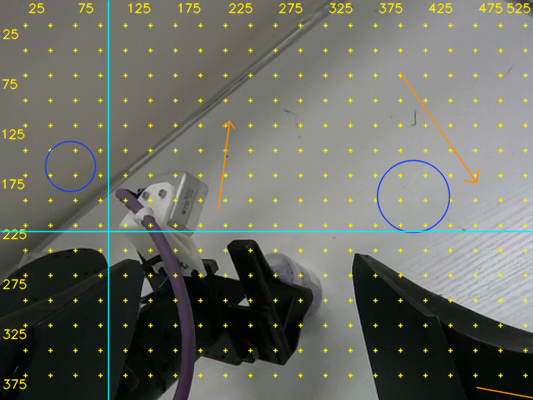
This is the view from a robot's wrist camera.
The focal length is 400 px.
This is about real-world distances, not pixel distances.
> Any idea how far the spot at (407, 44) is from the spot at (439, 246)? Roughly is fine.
10 inches
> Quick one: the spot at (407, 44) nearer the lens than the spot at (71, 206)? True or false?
true
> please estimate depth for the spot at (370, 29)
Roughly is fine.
21 inches
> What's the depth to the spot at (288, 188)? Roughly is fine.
19 inches
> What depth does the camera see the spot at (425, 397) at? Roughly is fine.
3 inches
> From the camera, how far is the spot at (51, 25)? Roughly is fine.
20 inches
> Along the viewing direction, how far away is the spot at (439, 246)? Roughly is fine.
14 inches
